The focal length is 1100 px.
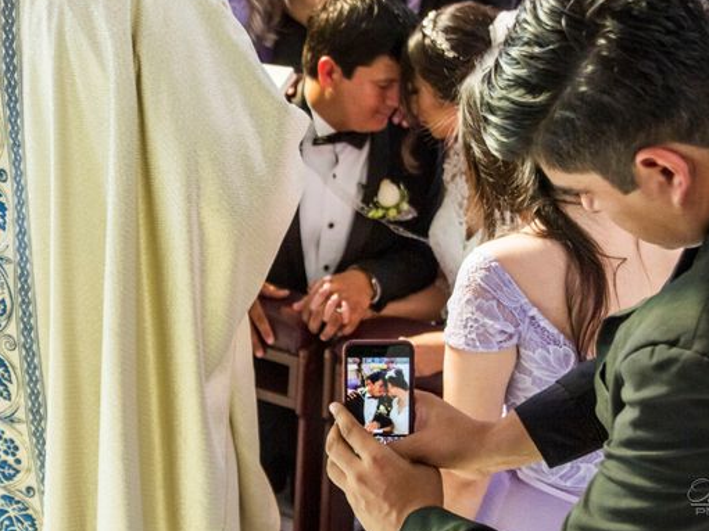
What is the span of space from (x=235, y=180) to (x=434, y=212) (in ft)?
3.33

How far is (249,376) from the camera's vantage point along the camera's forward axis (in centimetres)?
158

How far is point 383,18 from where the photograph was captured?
2276 mm

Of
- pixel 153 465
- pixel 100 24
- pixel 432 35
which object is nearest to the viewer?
pixel 100 24

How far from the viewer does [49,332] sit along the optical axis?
4.89 ft

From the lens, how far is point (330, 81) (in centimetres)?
230

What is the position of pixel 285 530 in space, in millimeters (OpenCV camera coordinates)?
(-144, 553, 2300)

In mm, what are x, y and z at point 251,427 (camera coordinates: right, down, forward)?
(-149, 236, 1602)

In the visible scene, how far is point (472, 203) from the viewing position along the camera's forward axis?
1837 mm

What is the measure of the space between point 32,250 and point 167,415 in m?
0.28

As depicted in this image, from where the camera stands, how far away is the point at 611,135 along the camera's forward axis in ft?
3.37

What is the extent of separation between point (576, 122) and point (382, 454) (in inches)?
21.4

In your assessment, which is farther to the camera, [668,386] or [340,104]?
[340,104]

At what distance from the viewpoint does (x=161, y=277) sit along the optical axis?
1422 millimetres

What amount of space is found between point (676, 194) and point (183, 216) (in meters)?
0.61

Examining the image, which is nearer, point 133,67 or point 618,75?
point 618,75

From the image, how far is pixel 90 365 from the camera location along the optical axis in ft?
4.81

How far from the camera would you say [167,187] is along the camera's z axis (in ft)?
4.49

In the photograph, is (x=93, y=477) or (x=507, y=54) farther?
(x=93, y=477)

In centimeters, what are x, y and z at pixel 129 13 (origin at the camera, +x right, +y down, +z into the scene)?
(-26, -30, 129)

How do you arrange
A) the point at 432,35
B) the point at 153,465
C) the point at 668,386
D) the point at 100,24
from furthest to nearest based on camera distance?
1. the point at 432,35
2. the point at 153,465
3. the point at 100,24
4. the point at 668,386

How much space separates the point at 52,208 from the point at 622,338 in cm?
73

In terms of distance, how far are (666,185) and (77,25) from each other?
0.71 metres
